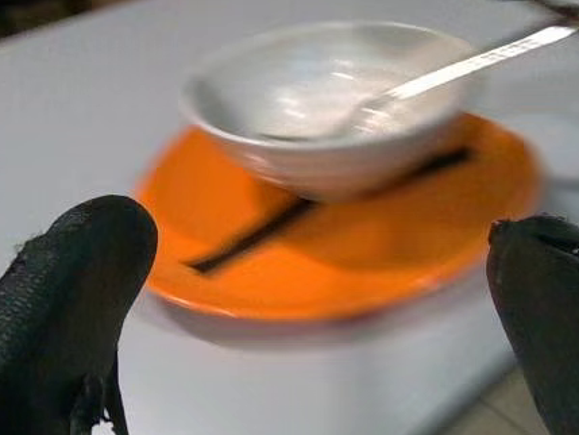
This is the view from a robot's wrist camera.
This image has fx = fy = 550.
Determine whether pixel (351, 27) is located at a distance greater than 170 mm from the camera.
yep

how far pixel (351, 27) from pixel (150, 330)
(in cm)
Close to 21.2 cm.

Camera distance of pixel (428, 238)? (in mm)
Its depth is about 272 mm.

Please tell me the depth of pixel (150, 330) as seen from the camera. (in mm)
Its depth is about 256 mm.

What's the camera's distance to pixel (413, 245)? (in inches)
10.6 in from the camera.

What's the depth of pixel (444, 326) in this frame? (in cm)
24.0 cm, roughly.

